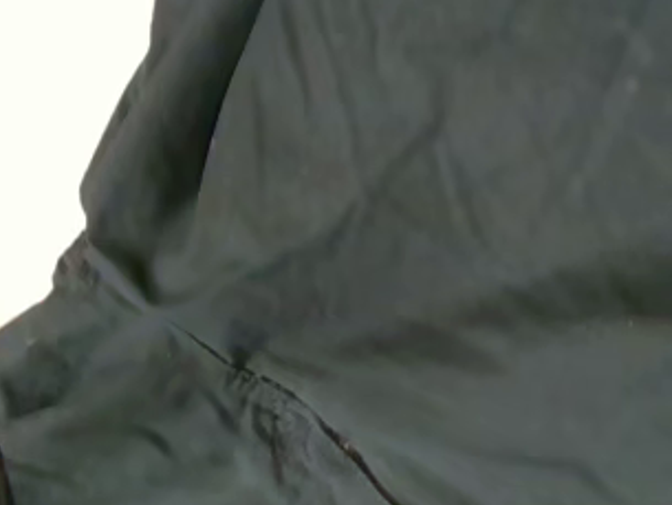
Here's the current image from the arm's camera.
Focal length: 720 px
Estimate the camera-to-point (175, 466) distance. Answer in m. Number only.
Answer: 0.314
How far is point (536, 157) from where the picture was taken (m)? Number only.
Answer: 0.236
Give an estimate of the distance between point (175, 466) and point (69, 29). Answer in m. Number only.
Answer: 0.205
